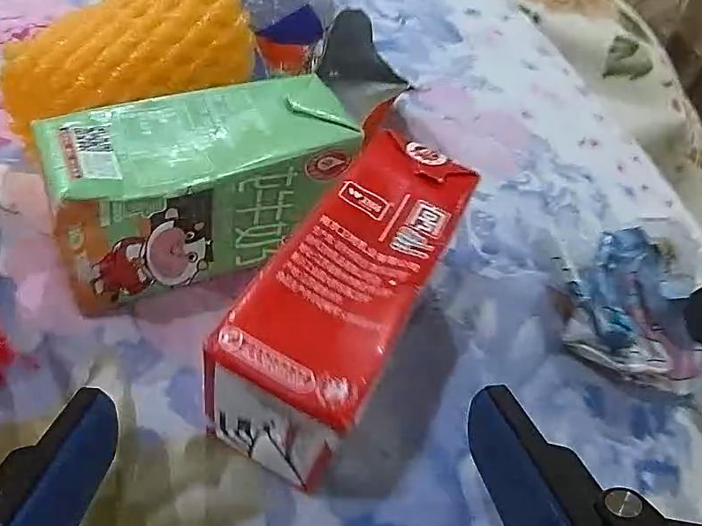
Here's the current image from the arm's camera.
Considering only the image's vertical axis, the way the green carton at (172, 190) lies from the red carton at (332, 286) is up.
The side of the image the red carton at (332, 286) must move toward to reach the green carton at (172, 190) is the left.
